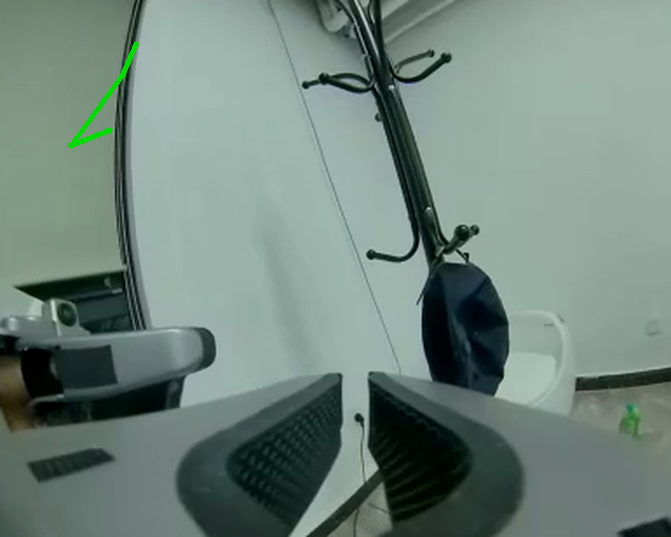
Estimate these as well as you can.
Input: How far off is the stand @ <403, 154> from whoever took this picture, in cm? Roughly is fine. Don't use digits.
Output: forty-four centimetres
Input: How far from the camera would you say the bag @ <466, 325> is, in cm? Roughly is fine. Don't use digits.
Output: thirty-four centimetres
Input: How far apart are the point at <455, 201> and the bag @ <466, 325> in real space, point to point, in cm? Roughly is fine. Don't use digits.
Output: one hundred thirty-seven centimetres
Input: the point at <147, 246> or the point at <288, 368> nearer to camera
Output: the point at <147, 246>
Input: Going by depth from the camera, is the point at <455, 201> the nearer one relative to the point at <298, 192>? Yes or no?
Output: no
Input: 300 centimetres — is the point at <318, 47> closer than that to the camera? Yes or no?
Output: yes
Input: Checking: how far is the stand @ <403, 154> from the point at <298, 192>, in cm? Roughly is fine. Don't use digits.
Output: sixty-three centimetres
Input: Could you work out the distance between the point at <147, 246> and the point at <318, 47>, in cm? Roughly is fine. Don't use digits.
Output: one hundred forty-three centimetres
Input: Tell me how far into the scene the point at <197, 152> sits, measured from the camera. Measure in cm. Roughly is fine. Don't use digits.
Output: seventy-four centimetres
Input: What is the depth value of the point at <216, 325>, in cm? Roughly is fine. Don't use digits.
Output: seventy-three centimetres
